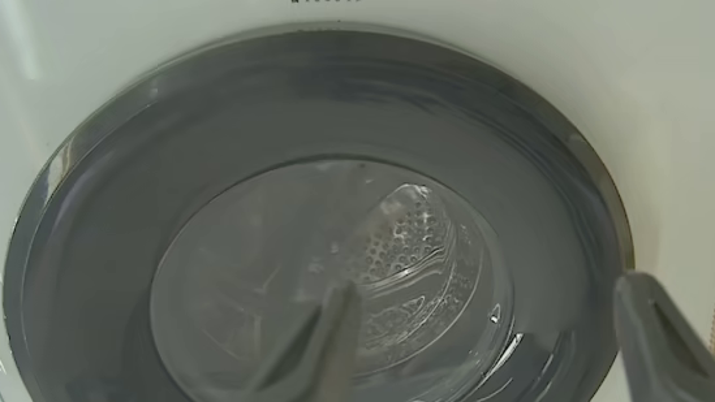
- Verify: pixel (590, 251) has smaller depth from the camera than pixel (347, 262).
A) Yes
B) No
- A
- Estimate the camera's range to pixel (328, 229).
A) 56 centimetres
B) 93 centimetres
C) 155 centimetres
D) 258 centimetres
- A
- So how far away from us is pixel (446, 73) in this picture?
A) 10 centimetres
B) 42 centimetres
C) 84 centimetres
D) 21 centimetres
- B
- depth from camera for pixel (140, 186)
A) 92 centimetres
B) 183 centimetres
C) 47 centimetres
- C
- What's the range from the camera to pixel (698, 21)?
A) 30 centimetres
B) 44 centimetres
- B
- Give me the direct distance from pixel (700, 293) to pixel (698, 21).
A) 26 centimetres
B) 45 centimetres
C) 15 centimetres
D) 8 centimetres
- A
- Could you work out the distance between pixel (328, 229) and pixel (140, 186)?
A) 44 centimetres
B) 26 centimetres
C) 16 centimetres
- C
